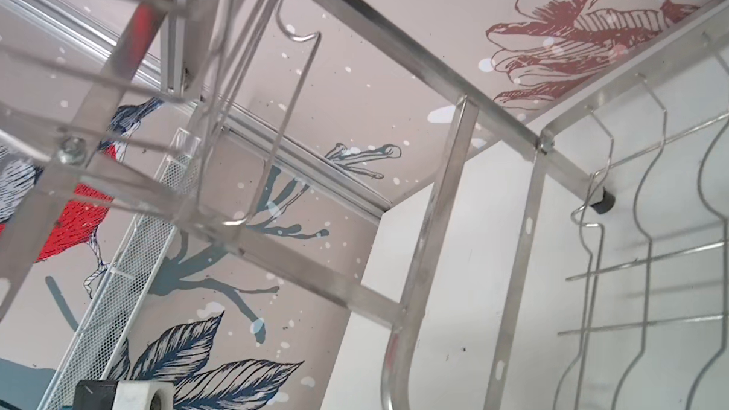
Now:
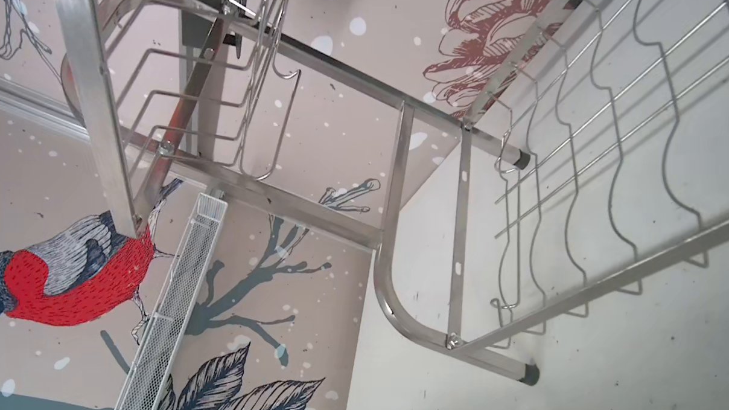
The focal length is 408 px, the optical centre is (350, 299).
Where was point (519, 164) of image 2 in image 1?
[601, 207]
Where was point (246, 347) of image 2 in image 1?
[219, 316]
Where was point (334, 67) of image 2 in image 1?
[371, 22]
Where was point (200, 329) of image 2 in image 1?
[166, 289]
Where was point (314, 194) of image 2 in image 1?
[321, 146]
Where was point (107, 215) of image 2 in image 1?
hidden
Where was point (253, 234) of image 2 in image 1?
[242, 183]
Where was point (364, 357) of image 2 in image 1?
[350, 356]
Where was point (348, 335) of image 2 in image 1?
[336, 317]
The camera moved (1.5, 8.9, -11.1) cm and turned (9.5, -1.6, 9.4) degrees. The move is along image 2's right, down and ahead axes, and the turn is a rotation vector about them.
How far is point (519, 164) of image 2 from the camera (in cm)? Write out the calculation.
In image 1: (601, 207)
Lens distortion: small, but non-square pixels can throw off triangulation
Depth ≈ 44.2 cm
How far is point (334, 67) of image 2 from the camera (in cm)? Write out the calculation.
In image 1: (371, 22)
Lens distortion: small, but non-square pixels can throw off triangulation
Depth ≈ 38.1 cm
